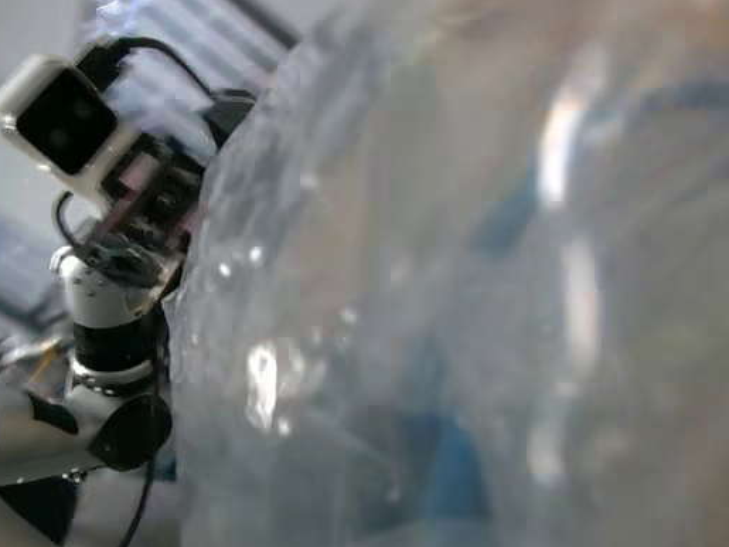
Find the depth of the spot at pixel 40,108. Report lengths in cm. It's about 25.6 cm away.
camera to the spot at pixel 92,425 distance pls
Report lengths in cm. 44.0 cm from the camera.
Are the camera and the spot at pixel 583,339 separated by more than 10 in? No
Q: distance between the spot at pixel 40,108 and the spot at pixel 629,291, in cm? Close to 26.4 cm.
